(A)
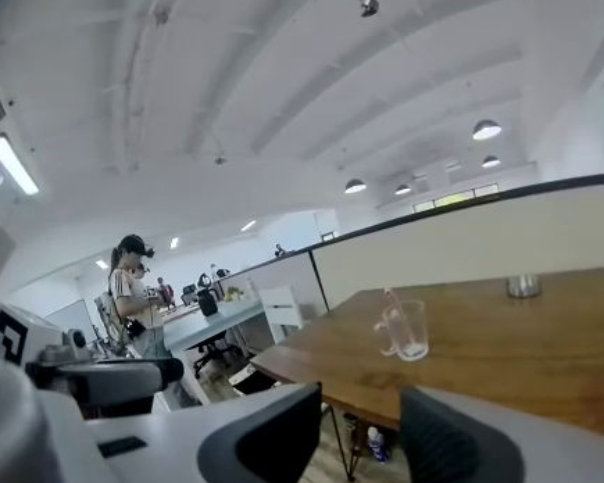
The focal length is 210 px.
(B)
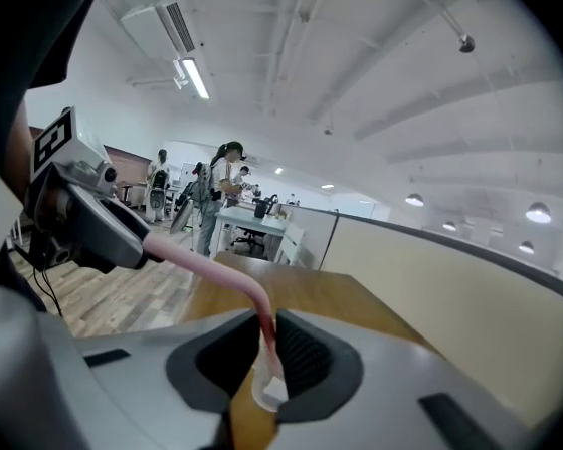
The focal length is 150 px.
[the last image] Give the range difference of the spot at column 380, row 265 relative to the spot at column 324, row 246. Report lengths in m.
-0.44
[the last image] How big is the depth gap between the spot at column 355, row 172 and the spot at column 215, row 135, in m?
0.54
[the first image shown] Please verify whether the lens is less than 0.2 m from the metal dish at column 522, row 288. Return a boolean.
false
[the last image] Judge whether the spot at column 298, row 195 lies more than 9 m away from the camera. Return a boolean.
false
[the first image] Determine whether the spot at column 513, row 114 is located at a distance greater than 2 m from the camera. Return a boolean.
true
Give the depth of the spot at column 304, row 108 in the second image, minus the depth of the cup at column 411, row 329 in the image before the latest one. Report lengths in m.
3.02
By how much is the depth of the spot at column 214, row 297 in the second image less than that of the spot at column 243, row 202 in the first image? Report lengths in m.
4.28
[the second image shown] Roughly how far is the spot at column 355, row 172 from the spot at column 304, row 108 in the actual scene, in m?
2.25
